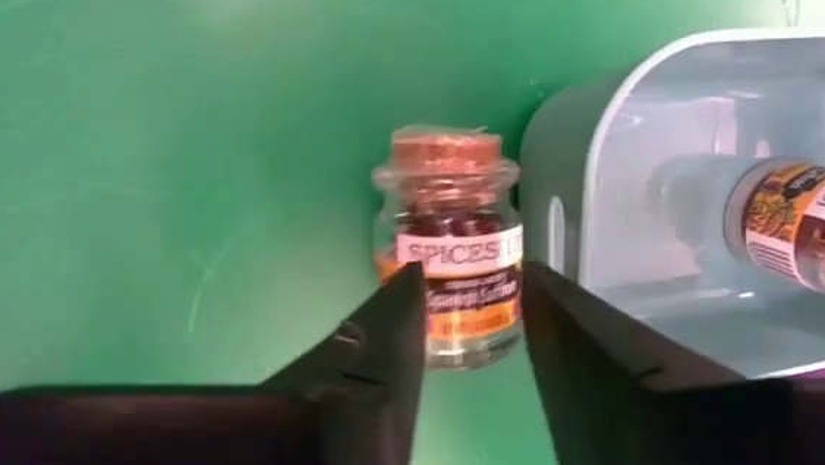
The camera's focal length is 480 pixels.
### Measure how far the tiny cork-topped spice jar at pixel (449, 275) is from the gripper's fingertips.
0.010m

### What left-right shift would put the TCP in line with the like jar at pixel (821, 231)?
0.105m to the right

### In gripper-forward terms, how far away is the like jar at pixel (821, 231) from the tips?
0.035m

